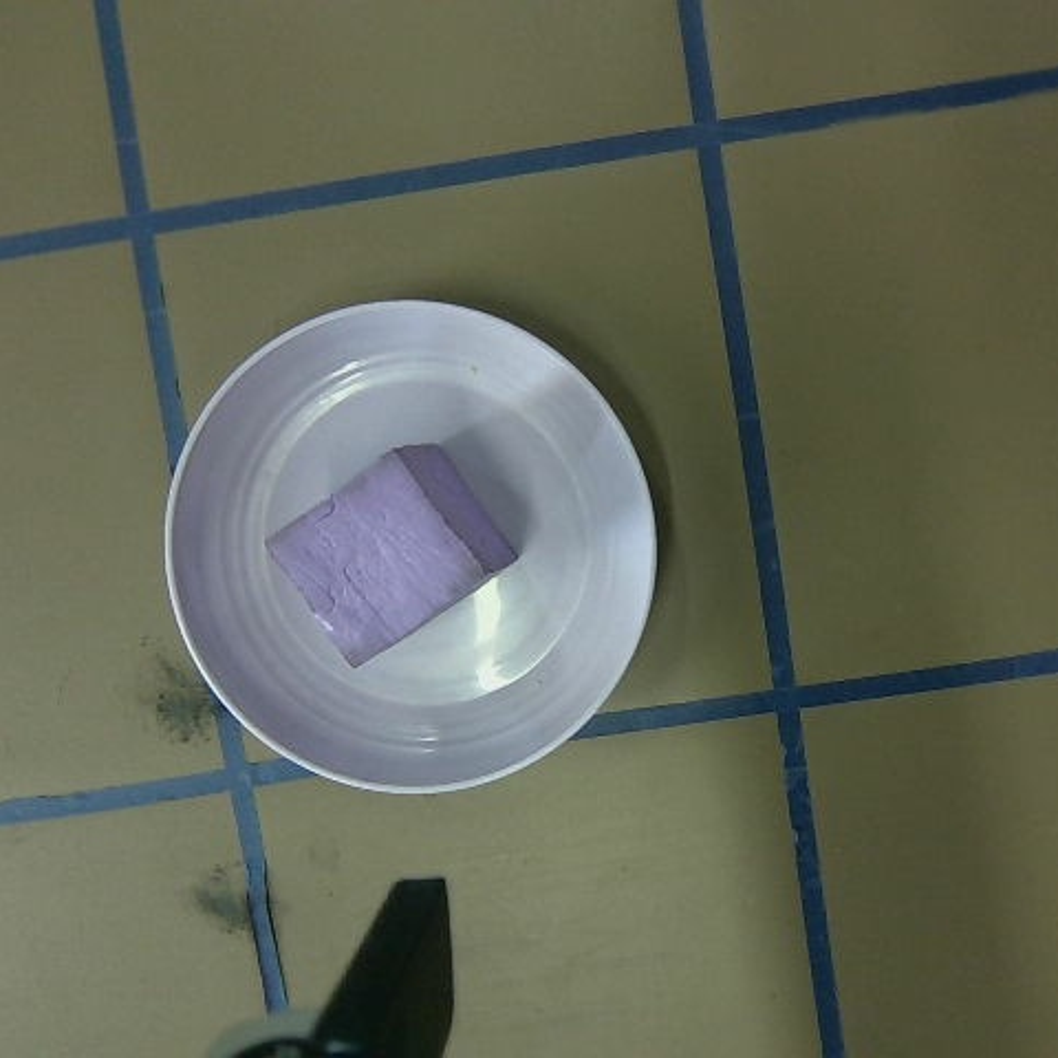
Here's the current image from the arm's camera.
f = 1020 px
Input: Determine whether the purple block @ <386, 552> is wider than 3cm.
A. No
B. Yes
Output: B
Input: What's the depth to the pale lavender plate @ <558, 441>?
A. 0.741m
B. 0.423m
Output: B
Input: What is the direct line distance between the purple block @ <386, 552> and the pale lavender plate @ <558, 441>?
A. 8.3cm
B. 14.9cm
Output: A
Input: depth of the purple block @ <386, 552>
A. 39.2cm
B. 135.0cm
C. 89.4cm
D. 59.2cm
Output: A
